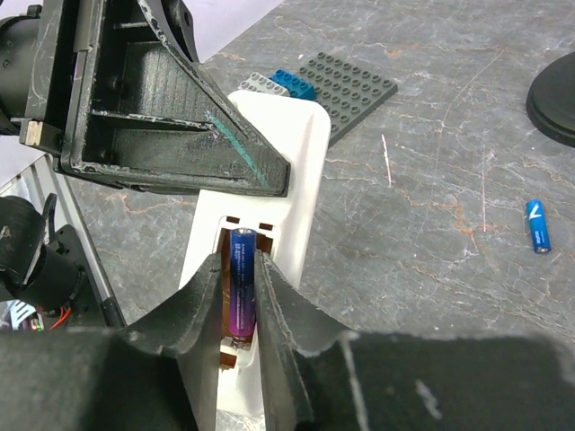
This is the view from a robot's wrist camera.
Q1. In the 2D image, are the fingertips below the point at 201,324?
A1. No.

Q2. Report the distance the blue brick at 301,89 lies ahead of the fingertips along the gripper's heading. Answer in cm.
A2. 32.2 cm along the approach axis.

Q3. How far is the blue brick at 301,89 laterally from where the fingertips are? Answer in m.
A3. Best guess: 0.071 m right.

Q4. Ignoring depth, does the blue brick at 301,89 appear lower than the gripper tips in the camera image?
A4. No.

